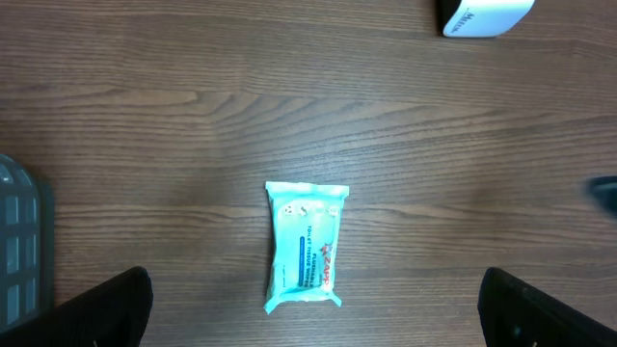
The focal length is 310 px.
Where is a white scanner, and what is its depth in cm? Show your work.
Position in the image: (476, 18)
Opposite edges: (442, 18), (521, 18)
Apparent size = 521 - 442 = 79 px
True size ≈ 8.7 cm
Depth = focal length * true size / apparent size = 310 * 8.7 / 79 = 34.1 cm
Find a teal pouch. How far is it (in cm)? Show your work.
Position in the image: (305, 203)
Opposite edges: (305, 300), (307, 183)
Apparent size = sqrt((307 - 305)^2 + (300 - 183)^2) = 117 px
True size ≈ 12.0 cm
Depth = focal length * true size / apparent size = 310 * 12.0 / 117 = 31.8 cm
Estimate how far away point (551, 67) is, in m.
0.41
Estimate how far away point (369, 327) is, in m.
0.34
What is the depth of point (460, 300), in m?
0.36
